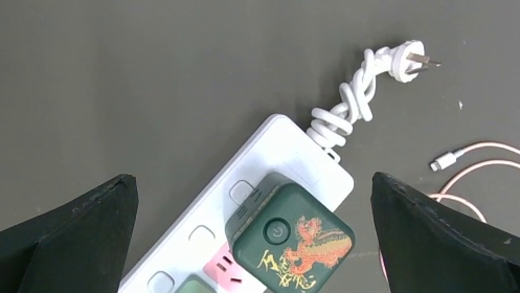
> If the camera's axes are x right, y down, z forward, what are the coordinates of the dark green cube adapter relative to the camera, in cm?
[2.3, 6.4, 22.8]
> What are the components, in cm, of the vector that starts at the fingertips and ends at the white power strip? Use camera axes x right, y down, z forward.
[-4.1, 5.5, 12.8]
